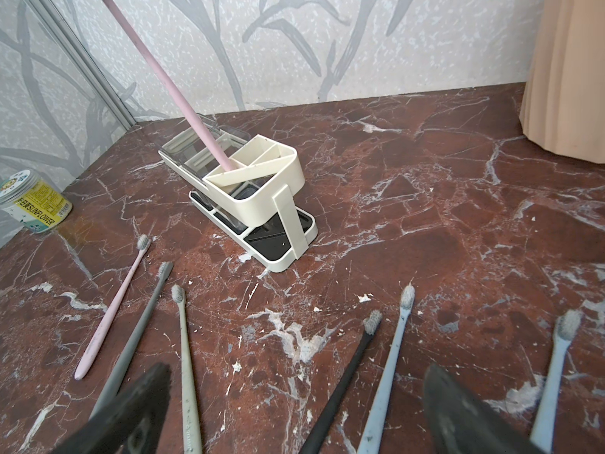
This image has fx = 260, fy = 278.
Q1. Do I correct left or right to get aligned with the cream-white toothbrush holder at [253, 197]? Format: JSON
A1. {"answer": "left"}

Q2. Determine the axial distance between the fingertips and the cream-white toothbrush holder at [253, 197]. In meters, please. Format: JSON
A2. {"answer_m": 0.155}

